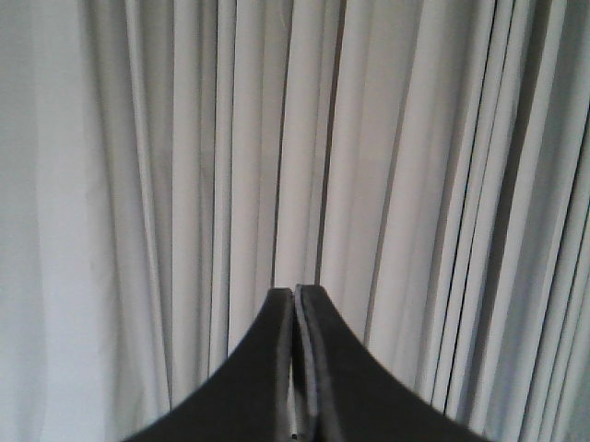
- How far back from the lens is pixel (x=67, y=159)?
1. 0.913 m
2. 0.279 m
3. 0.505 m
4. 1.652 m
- 1. 0.913 m
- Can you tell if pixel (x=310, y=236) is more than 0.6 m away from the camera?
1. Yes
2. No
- 1. Yes
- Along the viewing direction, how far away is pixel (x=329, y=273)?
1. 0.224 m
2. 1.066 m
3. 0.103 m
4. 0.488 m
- 2. 1.066 m
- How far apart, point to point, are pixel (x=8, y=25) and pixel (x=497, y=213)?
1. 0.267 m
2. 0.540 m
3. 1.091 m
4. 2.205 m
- 3. 1.091 m
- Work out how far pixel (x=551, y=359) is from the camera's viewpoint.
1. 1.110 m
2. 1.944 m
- 1. 1.110 m
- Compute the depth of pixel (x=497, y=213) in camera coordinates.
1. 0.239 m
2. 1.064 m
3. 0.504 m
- 2. 1.064 m
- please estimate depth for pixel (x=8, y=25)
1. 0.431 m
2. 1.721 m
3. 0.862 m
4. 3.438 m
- 3. 0.862 m
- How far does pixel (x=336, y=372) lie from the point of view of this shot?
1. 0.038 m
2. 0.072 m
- 2. 0.072 m
